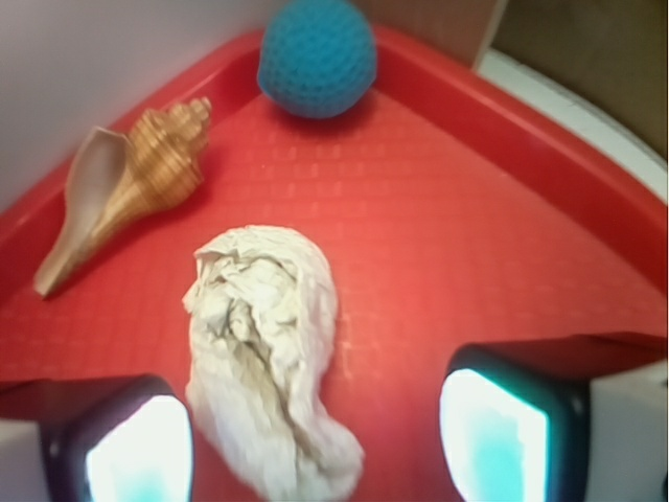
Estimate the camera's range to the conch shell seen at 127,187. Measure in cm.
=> 11 centimeters
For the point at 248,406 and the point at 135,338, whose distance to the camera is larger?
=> The point at 135,338
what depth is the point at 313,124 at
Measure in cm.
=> 14 centimeters
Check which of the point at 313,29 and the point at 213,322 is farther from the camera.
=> The point at 313,29
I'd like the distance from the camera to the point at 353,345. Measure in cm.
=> 10 centimeters
